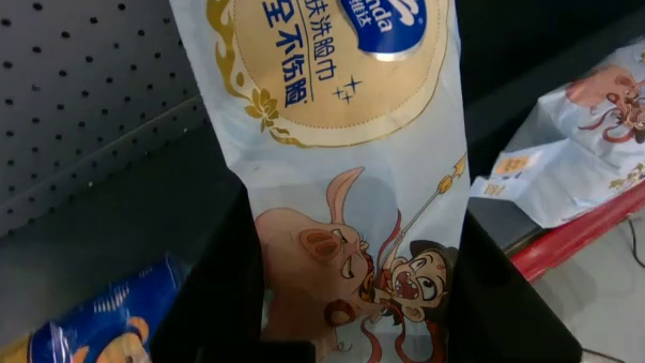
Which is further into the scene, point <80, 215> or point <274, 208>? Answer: point <80, 215>
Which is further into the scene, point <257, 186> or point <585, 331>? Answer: point <585, 331>
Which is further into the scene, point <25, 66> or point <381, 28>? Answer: point <25, 66>
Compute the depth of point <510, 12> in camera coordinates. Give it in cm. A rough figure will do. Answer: 42
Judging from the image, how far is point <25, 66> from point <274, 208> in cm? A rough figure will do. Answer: 32
